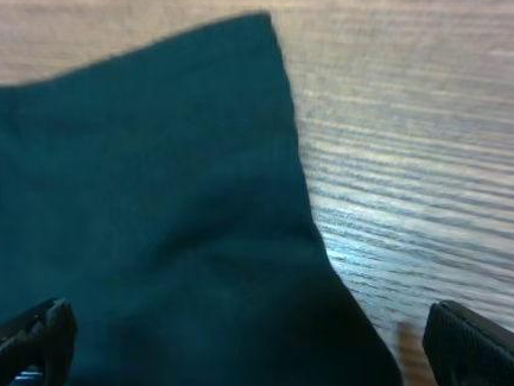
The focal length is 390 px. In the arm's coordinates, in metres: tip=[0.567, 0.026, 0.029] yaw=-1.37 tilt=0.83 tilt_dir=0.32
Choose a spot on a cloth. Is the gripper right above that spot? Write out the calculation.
Cloth: at (112, 197)
Where the gripper would land: (262, 325)
Error right in the picture ≈ -0.060 m
Error up in the picture ≈ 0.047 m
Picture right, in the arm's axes = (cos(yaw), sin(yaw)) = (cos(-1.37), sin(-1.37)) = (0.199, -0.980)
Picture up, in the arm's axes = (-sin(yaw), cos(yaw)) = (0.980, 0.199)
Move = error right * picture right + error up * picture up = -0.060 * (0.199, -0.980) + 0.047 * (0.980, 0.199) = (0.034, 0.068) m
New position = tip + move = (0.567, 0.026) + (0.034, 0.068) = (0.601, 0.094) m
Distance to move = sqrt(0.034^2 + 0.068^2) = 0.076 m
Lined up (within 0.02 m)? 0.076 >= 0.02, so no
